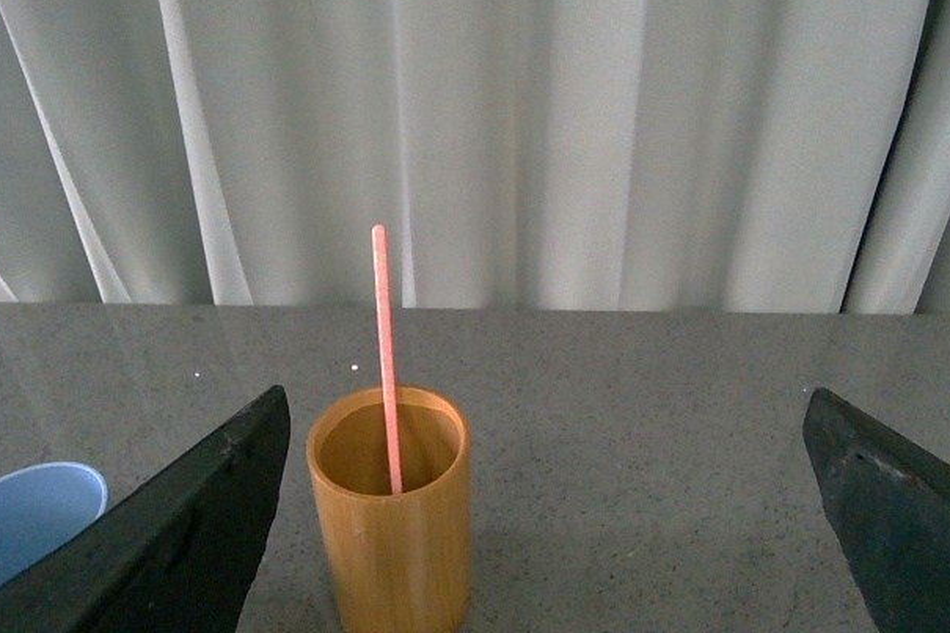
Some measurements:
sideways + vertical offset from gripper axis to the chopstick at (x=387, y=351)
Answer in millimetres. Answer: left: 60; down: 136
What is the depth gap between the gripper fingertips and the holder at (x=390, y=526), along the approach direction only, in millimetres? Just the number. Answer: 111
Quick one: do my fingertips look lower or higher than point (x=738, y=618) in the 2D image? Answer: higher
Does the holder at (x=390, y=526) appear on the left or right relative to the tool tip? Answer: left
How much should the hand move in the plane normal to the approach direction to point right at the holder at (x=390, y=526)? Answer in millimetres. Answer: left: 51; down: 178
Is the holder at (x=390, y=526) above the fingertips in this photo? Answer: no
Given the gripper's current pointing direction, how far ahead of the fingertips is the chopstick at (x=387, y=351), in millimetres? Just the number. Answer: 188
